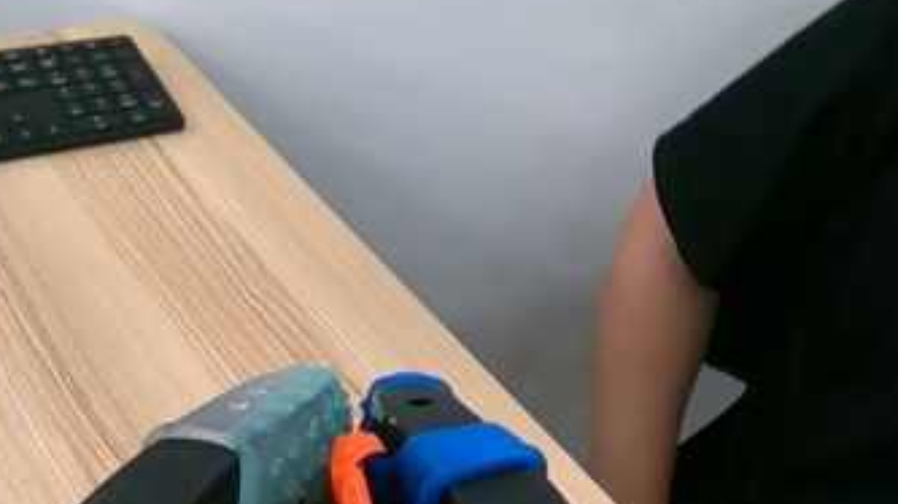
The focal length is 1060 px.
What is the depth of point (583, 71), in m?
0.856
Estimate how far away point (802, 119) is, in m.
0.646
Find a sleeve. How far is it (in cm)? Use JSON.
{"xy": [748, 176], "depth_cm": 68.3}
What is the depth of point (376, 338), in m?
0.648
